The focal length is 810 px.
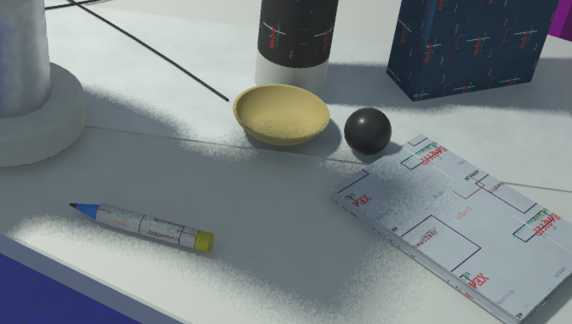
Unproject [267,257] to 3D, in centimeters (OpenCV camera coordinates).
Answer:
(-1.5, 7.8, 65.9)

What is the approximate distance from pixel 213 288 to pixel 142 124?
0.219 meters

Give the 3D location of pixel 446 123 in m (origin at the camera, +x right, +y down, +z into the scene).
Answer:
(0.165, -0.039, 0.834)

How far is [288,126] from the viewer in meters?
0.795

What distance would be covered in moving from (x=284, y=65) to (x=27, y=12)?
262 mm

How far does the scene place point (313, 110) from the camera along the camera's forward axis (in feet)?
2.638

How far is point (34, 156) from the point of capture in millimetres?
709

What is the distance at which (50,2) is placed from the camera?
37.27 inches

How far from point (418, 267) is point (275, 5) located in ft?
0.946

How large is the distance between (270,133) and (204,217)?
13.1 cm

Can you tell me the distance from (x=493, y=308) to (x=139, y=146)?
34.7 cm

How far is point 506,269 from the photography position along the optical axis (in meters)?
0.658

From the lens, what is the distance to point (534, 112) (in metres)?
0.868

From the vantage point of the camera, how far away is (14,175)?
2.309ft

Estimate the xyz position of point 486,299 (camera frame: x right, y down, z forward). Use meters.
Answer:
(0.157, 0.108, 0.635)

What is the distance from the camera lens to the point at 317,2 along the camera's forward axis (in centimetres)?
77.0

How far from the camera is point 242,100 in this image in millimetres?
794
